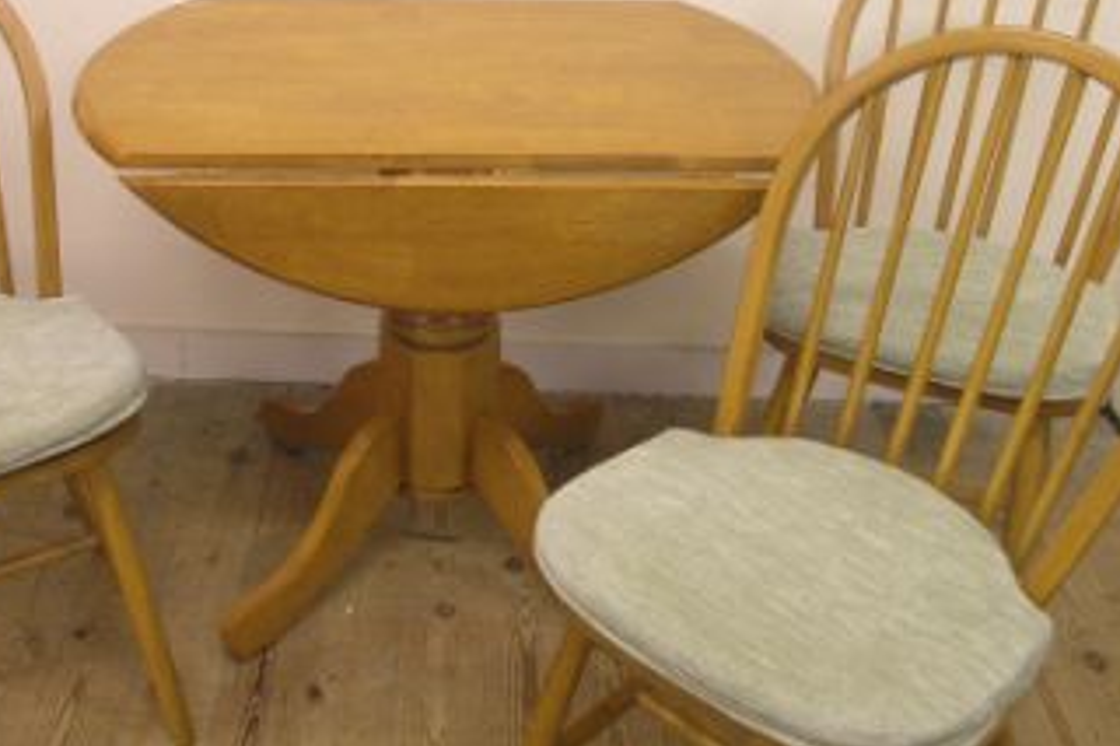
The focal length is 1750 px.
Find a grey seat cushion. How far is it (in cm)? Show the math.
Pixel: (799, 593)
Opposite edges: (547, 502), (1034, 674)
Size in the image = sqrt((1034 - 547)**2 + (674 - 502)**2) = 516 px
Actual size ~ 41.9 cm
Depth = focal length * actual size / size in the image = 1750 * 41.9 / 516 = 142.1 cm
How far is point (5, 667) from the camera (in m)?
1.904
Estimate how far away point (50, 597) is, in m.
2.003
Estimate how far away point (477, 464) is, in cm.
202.9
